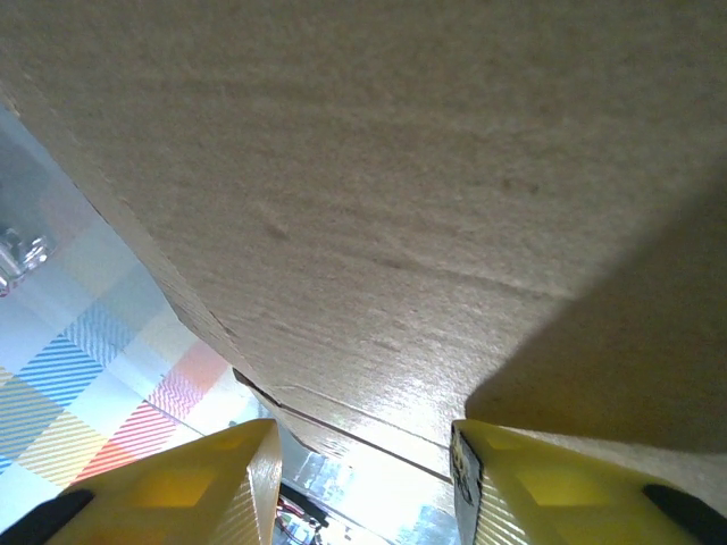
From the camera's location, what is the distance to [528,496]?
2.42 inches

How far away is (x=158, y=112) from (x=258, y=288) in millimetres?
52

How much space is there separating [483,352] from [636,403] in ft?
0.09

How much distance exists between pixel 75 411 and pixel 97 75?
75.1cm

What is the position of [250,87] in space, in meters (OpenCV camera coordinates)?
(-0.016, -0.028, 0.067)

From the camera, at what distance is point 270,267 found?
0.11m

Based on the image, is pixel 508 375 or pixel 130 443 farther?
pixel 130 443

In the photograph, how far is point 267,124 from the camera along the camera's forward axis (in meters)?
0.07

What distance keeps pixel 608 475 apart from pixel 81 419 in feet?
2.62

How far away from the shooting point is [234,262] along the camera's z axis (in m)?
0.12

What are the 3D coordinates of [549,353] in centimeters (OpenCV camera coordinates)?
(3.2, 1.3, 7.5)

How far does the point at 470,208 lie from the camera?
61 mm

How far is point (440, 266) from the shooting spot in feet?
0.24

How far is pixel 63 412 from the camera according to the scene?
667 millimetres

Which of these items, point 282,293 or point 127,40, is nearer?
point 127,40

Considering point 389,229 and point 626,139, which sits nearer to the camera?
point 626,139

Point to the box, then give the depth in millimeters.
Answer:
(375, 170), 66 millimeters

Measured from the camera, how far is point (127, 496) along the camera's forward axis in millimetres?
63
